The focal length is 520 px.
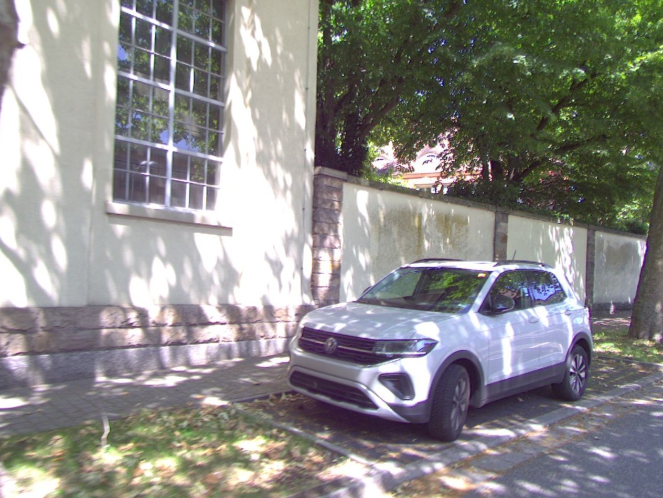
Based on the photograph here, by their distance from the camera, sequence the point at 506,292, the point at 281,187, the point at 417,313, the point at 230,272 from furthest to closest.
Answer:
1. the point at 281,187
2. the point at 230,272
3. the point at 506,292
4. the point at 417,313

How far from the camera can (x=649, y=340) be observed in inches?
410

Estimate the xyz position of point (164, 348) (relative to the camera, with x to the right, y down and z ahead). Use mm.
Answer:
(-2202, 1256, 6659)

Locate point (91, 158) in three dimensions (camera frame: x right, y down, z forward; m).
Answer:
(-2.91, -1.06, 6.09)

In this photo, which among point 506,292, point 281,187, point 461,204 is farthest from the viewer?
point 461,204

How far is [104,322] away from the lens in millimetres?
6066

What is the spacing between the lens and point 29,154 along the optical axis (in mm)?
5550

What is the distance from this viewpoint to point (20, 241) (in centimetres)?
547

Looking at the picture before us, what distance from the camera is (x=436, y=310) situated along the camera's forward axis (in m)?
5.00

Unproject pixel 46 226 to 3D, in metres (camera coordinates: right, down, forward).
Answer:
(-3.26, -0.26, 5.66)

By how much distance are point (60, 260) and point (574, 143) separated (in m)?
17.4

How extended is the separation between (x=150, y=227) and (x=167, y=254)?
429 mm

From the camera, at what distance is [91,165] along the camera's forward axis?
240 inches

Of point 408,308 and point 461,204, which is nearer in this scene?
point 408,308

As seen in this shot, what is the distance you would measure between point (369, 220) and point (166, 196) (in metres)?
4.06

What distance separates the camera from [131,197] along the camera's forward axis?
6846 mm

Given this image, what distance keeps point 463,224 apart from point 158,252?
7.49 m

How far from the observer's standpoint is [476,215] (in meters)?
12.5

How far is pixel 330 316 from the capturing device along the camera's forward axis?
507 centimetres

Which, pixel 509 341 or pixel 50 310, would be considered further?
pixel 50 310

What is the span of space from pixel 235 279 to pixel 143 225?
5.45 feet

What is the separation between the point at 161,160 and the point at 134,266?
162cm

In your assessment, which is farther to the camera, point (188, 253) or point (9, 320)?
point (188, 253)
